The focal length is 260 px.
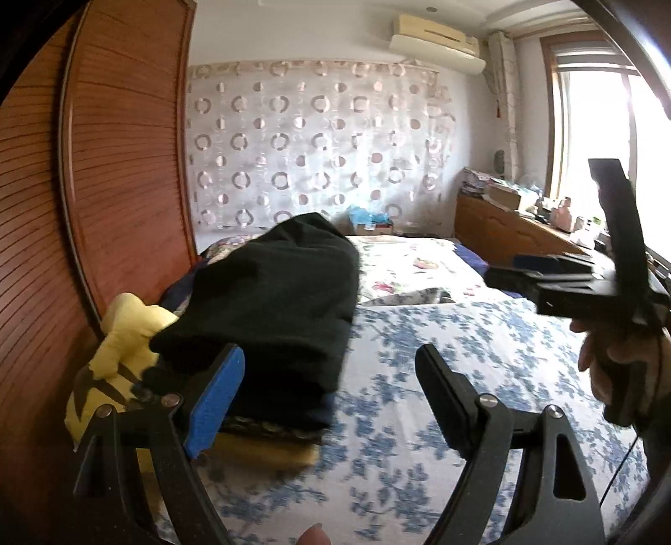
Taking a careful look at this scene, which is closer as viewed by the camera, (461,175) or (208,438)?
(208,438)

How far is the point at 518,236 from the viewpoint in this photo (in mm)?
1343

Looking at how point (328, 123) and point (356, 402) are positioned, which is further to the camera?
point (328, 123)

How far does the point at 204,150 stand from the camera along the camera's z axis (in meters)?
1.605

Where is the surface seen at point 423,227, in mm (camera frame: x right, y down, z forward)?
(799, -466, 2091)

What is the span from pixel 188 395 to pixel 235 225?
2030 mm

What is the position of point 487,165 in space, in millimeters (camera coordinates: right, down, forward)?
(1424, -1056, 1859)

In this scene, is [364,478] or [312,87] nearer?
[364,478]

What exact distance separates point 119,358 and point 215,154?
1.792 meters

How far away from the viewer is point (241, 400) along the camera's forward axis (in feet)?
0.512

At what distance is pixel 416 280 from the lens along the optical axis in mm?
989

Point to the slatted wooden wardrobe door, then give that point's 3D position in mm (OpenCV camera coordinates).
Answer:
(125, 168), at (-602, -335, 529)

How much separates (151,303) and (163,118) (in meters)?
0.692

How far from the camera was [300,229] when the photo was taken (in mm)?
319

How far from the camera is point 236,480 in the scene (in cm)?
14.8

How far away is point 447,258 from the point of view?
121.2 cm

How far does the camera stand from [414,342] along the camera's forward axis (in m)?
0.307

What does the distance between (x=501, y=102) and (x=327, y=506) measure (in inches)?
97.49
